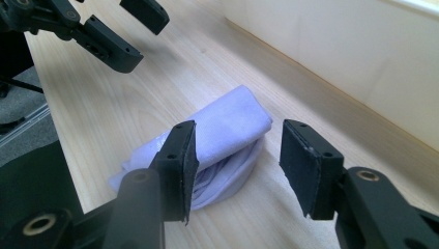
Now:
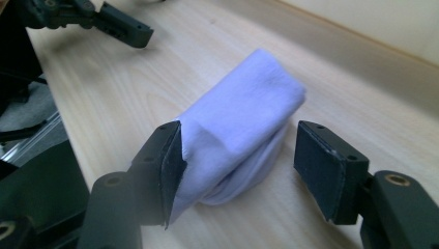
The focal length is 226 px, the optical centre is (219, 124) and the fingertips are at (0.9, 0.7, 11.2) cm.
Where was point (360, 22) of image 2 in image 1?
[323, 70]
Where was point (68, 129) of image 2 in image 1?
[61, 136]
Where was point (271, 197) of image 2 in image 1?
[242, 208]
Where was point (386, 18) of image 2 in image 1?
[341, 71]
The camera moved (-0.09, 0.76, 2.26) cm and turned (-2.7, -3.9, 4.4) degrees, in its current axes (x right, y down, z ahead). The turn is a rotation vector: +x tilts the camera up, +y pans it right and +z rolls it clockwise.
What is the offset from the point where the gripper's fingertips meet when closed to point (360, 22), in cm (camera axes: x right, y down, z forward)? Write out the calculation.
In image 1: (323, 70)
Lens distortion: small
Corrected for the turn = (323, 70) rotated by (2.7, 3.9, -4.4) degrees = (339, 48)
Parallax in y = 48 - 22 = 26 px
Pixels from centre = 48 - 124 = -76 px
Depth = (focal length * move down - pixels from centre * move ahead) / parallax = (226 * 0.76 - (-76) * 2.26) / 26 = (171.76 - (-171.76)) / 26 = 343.52 / 26 = 13.2 cm
Right of the camera ≈ 8.4 cm
Down from the camera ≈ -6.0 cm
Offset = (right, down, depth) - fingertips = (8.4, -6.0, 13.2) - (0.9, 0.7, 11.2) = (7.5, -6.7, 2.0) cm
Between the fingers? no
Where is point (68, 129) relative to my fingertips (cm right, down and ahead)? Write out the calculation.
In image 1: (61, 136)
Lens distortion: small
Corrected for the turn = (61, 136) rotated by (2.7, 3.9, -4.4) degrees = (84, 136)
Parallax in x = 84 - 68 = 16 px
Pixels from centre = 84 - 219 = -135 px
Depth = (focal length * move right - pixels from centre * move ahead) / parallax = (226 * (-0.09) - (-135) * 2.26) / 16 = (-20.34 - (-305.1)) / 16 = 284.76 / 16 = 17.8 cm
Right of the camera = (x - centre x) * depth / focal length = (68 - 219) * 17.8 / 226 = -11.9 cm
Down from the camera = (y - centre y) * depth / focal length = (129 - 124) * 17.8 / 226 = 0.4 cm
Offset = (right, down, depth) - fingertips = (-11.9, 0.4, 17.8) - (0.9, 0.7, 11.2) = (-12.8, -0.3, 6.6) cm
Between the fingers? no
